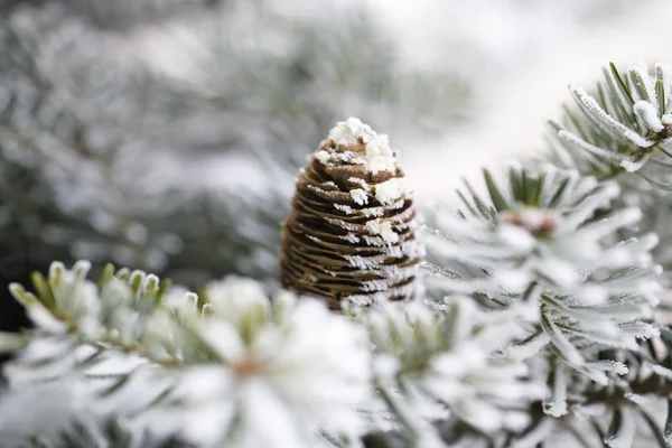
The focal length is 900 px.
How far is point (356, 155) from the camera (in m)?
0.26
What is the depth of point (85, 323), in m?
0.20
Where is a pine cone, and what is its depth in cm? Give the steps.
Pixel: (352, 223)
Edge pixels: (352, 118), (352, 301)
Size in the image = 301 − 118 = 183 px
Actual size ≈ 5.2 cm
Distance = focal length × actual size / size in the image = 900 × 5.2 / 183 = 25.6 cm
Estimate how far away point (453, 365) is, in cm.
19.4
